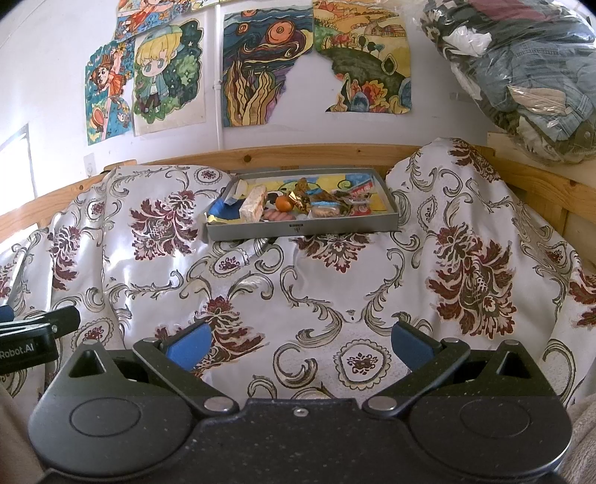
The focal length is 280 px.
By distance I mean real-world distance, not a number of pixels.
| Distance (the spot at (238,117), the spot at (244,301)) | 543mm |
| direct distance the spot at (266,55)–the spot at (272,344) | 721mm |
| measured depth of the spot at (238,117) | 695mm |
| camera depth of the spot at (299,22) | 564mm |
| depth of the spot at (244,301) | 413mm |
| closer to camera (the spot at (272,344) vs the spot at (257,252)) | The spot at (272,344) |
| depth at the spot at (266,55) | 615mm |
